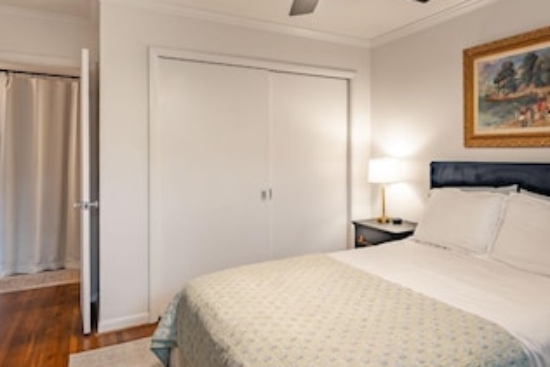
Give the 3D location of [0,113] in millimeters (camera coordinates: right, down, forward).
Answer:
(-2945, -769, 5408)

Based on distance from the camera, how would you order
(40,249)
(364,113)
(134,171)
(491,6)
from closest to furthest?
(491,6) → (134,171) → (364,113) → (40,249)

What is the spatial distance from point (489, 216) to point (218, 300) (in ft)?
5.88

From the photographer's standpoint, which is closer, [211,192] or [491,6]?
[491,6]

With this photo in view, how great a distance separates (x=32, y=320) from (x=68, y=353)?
880 mm

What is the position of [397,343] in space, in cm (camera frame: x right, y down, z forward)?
(44, 56, 146)

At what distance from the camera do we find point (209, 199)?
382 centimetres

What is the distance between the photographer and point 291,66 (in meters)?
4.05

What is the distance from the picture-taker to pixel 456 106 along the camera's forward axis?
134 inches

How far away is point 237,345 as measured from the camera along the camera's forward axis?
162cm

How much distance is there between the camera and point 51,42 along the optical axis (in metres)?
4.07

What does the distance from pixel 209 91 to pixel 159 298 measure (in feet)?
5.68

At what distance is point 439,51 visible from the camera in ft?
11.6

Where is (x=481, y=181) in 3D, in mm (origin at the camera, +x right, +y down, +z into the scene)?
(1574, -14, 3062)

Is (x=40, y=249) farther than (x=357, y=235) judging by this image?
Yes

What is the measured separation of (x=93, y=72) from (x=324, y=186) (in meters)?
2.19

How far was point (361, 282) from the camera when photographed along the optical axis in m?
2.19

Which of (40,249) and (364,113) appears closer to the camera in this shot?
(364,113)

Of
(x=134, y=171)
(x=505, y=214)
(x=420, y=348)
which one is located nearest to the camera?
(x=420, y=348)

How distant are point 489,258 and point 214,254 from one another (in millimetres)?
2266

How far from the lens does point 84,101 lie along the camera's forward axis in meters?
3.36

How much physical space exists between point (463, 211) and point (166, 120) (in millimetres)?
2398

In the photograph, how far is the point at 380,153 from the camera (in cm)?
435
